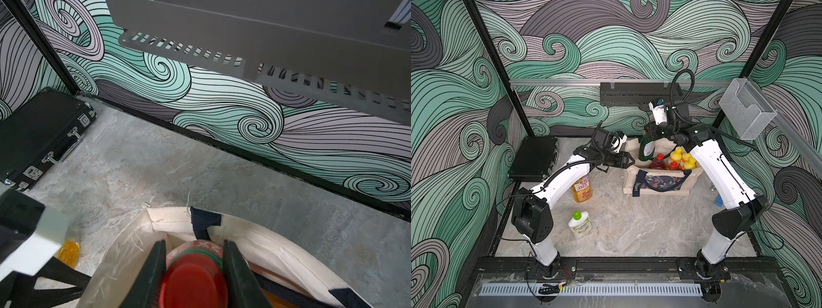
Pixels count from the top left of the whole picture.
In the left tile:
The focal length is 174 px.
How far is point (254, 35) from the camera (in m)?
0.176
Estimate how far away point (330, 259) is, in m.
0.414
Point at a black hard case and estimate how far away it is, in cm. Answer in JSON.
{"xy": [29, 139], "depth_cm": 50.2}
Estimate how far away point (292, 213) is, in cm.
46.6
